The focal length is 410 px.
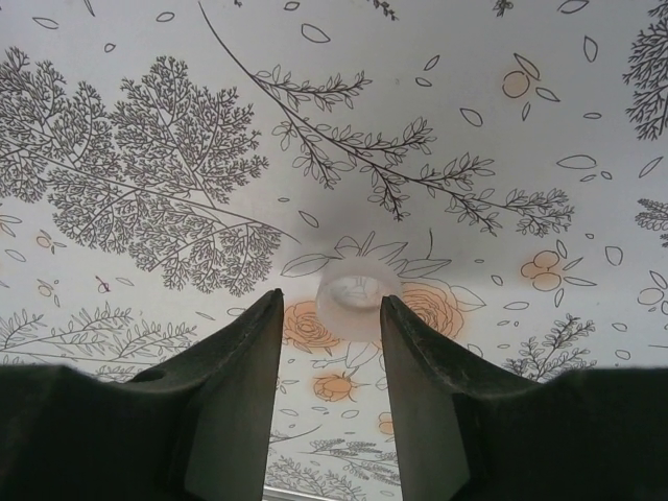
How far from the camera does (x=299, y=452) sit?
0.739ft

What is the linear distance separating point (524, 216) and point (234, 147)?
9.9cm

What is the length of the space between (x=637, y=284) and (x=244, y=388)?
5.52 inches

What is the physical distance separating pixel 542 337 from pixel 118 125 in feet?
0.575

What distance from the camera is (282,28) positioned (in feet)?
0.379

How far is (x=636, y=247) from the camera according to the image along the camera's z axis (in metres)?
0.138

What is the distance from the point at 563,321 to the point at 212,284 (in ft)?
0.458

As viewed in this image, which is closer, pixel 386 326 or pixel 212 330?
pixel 386 326

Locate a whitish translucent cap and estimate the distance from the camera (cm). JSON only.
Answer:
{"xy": [356, 299], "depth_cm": 16.4}

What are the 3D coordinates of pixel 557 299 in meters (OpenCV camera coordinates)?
(0.083, 0.019, 0.152)

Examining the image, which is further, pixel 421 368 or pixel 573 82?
pixel 573 82

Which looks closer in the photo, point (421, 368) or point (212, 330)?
point (421, 368)

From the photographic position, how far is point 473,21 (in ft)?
0.358

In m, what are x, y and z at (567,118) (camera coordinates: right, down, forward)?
(0.068, -0.038, 0.119)

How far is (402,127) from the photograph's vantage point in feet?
0.414

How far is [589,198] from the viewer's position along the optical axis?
0.131 m

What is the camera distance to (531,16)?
10.7cm

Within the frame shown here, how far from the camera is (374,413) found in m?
0.200
